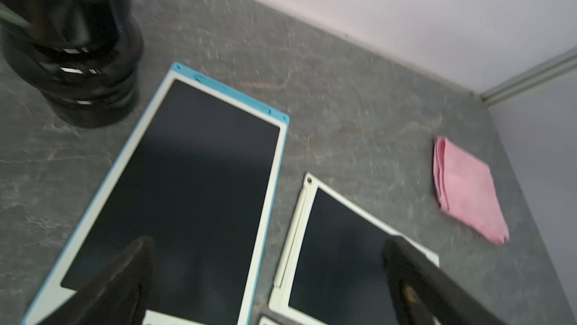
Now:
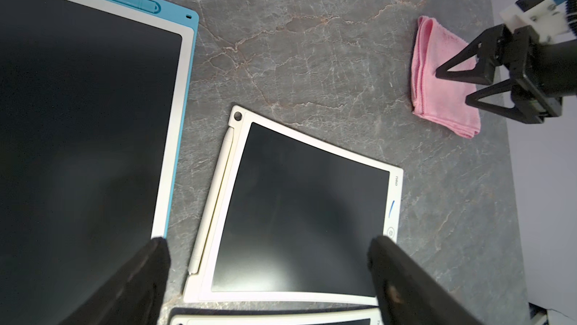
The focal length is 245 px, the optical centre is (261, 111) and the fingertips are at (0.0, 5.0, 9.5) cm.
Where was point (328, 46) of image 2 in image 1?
[367, 147]
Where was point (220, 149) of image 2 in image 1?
[297, 200]
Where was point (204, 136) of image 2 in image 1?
[288, 189]
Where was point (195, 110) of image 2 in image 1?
[284, 172]
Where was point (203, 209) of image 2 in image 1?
[285, 240]
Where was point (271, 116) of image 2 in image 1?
[330, 185]
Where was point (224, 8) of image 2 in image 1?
[302, 115]
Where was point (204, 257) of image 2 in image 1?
[284, 276]
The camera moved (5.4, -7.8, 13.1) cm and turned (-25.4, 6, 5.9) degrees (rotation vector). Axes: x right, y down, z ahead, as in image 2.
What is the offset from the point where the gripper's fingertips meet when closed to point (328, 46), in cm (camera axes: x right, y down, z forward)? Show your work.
In image 1: (367, 147)
Lens distortion: small, but non-square pixels can throw off triangulation
Depth by eye ≈ 29.8 cm
Right of the camera ≈ 8.1 cm
Down from the camera ≈ -7.4 cm
Offset = (right, down, depth) − fingertips = (8.1, -7.4, 29.8) − (0.0, 5.0, 9.5) = (8.1, -12.4, 20.3) cm
Would closing now pinch that exact spot? no
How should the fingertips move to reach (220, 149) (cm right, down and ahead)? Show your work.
In image 1: (297, 200)
Lens distortion: small, but non-square pixels can throw off triangulation
Depth by eye ≈ 22.6 cm
Right of the camera ≈ -3.8 cm
Down from the camera ≈ 3.3 cm
Offset = (right, down, depth) − fingertips = (-3.8, 3.3, 22.6) − (0.0, 5.0, 9.5) = (-3.8, -1.7, 13.1) cm
Would closing now pinch that exact spot? no
